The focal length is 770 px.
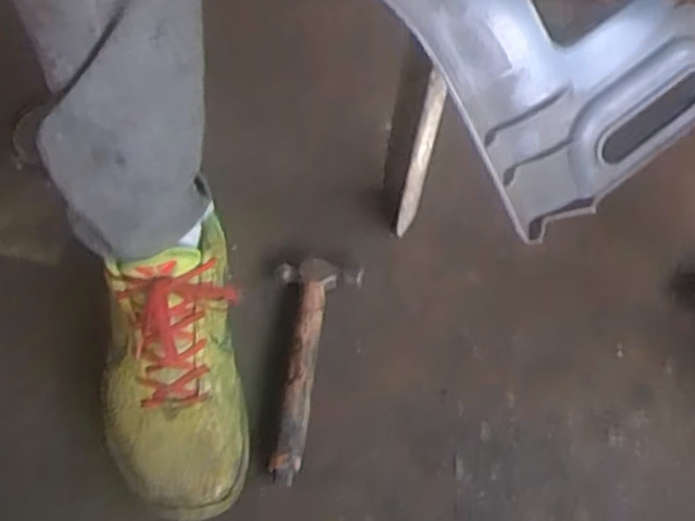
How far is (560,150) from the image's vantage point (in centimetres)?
32.2

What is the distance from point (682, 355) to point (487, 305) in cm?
17.1

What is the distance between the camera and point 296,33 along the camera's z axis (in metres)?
0.82

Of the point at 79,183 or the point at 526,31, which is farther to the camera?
the point at 79,183

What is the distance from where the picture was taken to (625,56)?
0.31 meters

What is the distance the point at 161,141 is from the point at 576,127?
283mm

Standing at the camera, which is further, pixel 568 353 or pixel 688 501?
pixel 568 353

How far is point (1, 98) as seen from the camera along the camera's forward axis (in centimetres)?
88.7

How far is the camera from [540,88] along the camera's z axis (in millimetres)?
310

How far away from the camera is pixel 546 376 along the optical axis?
638mm

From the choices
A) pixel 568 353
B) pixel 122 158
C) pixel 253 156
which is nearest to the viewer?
pixel 122 158

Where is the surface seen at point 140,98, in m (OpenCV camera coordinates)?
(-0.126, -0.099, 0.476)

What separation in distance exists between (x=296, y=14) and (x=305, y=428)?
452 millimetres

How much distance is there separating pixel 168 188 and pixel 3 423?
0.815 ft

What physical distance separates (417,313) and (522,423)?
0.418 ft

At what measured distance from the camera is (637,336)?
655 millimetres

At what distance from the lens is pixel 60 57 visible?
46.2 cm

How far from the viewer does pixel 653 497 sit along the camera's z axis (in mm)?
583

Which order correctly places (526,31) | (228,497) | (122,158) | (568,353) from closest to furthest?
(526,31) < (122,158) < (228,497) < (568,353)

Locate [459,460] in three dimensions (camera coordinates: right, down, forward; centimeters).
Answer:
(8.8, 15.8, 60.4)

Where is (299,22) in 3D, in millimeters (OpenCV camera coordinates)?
(-51, -254, 824)

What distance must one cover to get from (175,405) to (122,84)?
0.24 meters
